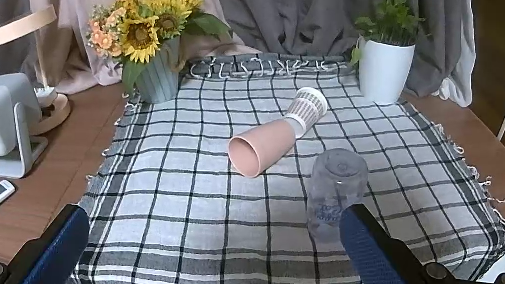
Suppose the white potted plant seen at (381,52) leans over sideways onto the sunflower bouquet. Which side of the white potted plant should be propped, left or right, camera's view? left
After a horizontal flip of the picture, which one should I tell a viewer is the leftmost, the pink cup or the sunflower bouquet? the pink cup
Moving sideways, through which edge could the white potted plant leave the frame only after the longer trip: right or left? left
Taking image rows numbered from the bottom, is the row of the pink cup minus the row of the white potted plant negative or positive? negative
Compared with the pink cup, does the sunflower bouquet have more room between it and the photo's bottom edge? yes
